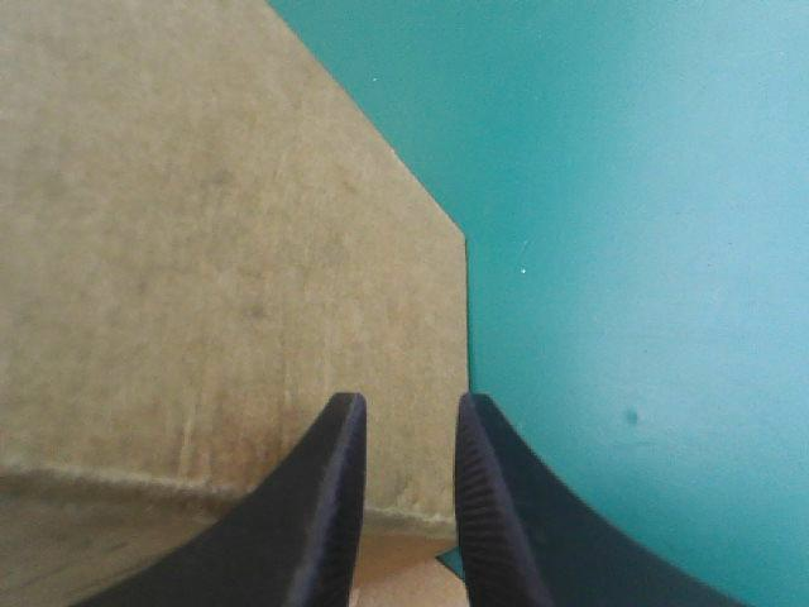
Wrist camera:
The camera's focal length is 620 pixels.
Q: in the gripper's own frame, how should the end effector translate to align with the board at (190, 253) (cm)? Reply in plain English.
3.6 centimeters to the left and 4.0 centimeters up should do it.
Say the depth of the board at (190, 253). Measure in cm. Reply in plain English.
10.3 centimeters or so.
